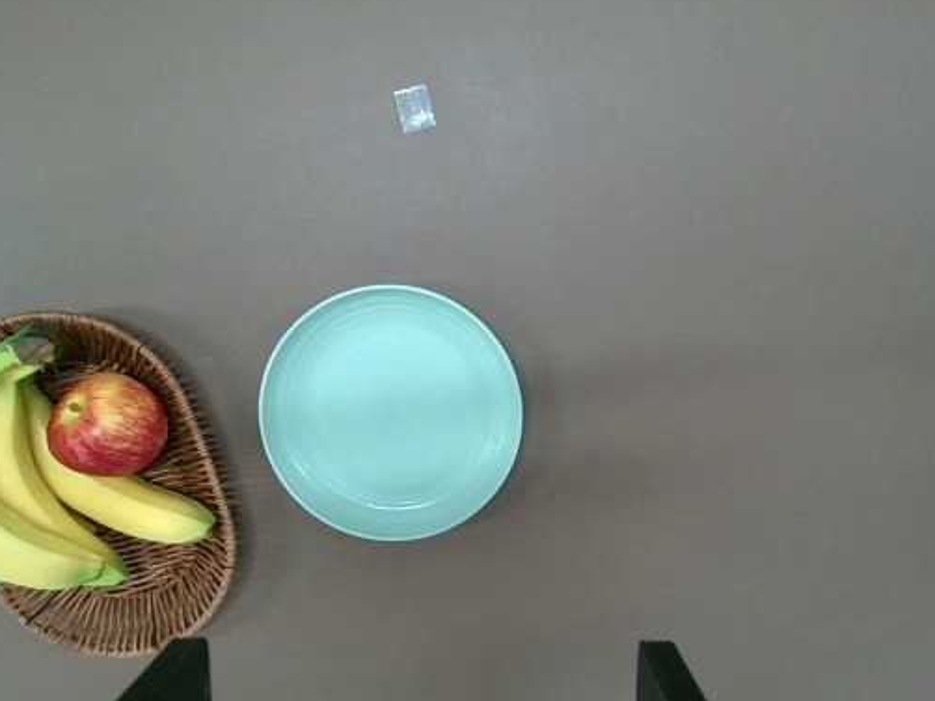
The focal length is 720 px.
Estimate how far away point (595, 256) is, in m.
0.541
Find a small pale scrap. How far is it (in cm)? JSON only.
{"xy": [414, 103], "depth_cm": 52.1}
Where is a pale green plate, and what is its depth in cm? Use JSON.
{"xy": [388, 398], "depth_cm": 56.0}
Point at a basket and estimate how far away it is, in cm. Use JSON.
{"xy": [177, 584], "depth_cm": 58.4}
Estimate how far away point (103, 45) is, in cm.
51.4
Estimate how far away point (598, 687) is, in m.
0.612
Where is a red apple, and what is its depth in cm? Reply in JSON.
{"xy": [107, 429], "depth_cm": 48.8}
